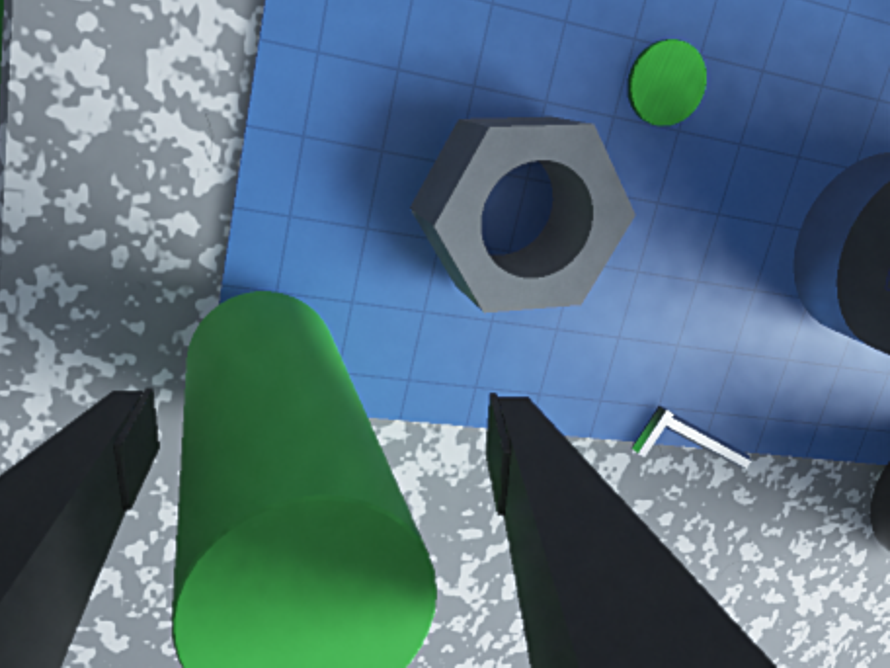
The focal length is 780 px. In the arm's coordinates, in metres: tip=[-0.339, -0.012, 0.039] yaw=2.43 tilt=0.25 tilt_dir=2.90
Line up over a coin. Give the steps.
Coin: at (666, 83)
Going straight down, the gripper lands at: (291, 324)
Gap right in the picture ≈ 0.086 m
Gap up in the picture ≈ 0.055 m
Picture right, in the arm's axes = (cos(yaw), sin(yaw)) = (cos(2.43), sin(2.43)) = (-0.757, 0.653)
Picture up, in the arm's axes = (-sin(yaw), cos(yaw)) = (-0.653, -0.757)
Move = gap right * picture right + gap up * picture up = 0.086 * (-0.757, 0.653) + 0.055 * (-0.653, -0.757) = (-0.101, 0.015) m
New position = tip + move = (-0.339, -0.012) + (-0.101, 0.015) = (-0.440, 0.003) m
Length of the move = sqrt((-0.101)^2 + 0.015^2) = 0.102 m
Already lined up (within 0.02 m)? 0.102 >= 0.02, so no
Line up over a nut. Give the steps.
Nut: at (566, 231)
Going straight down, the gripper lands at: (291, 324)
Gap right in the picture ≈ 0.061 m
Gap up in the picture ≈ 0.022 m
Picture right, in the arm's axes = (cos(yaw), sin(yaw)) = (cos(2.43), sin(2.43)) = (-0.757, 0.653)
Picture up, in the arm's axes = (-sin(yaw), cos(yaw)) = (-0.653, -0.757)
Move = gap right * picture right + gap up * picture up = 0.061 * (-0.757, 0.653) + 0.022 * (-0.653, -0.757) = (-0.061, 0.023) m
New position = tip + move = (-0.339, -0.012) + (-0.061, 0.023) = (-0.400, 0.011) m
Length of the move = sqrt((-0.061)^2 + 0.023^2) = 0.065 m
Already lined up (within 0.02 m)? 0.065 >= 0.02, so no
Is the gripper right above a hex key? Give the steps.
Hex key: at (689, 434)
Going straight down, the gripper lands at: (291, 324)
Gap right in the picture ≈ 0.104 m
Gap up in the picture ≈ -0.035 m
Picture right, in the arm's axes = (cos(yaw), sin(yaw)) = (cos(2.43), sin(2.43)) = (-0.757, 0.653)
Picture up, in the arm's axes = (-sin(yaw), cos(yaw)) = (-0.653, -0.757)
Move = gap right * picture right + gap up * picture up = 0.104 * (-0.757, 0.653) + (-0.035) * (-0.653, -0.757) = (-0.056, 0.094) m
New position = tip + move = (-0.339, -0.012) + (-0.056, 0.094) = (-0.395, 0.082) m
Length of the move = sqrt((-0.056)^2 + 0.094^2) = 0.109 m
Lined up (within 0.02 m)? 0.109 >= 0.02, so no
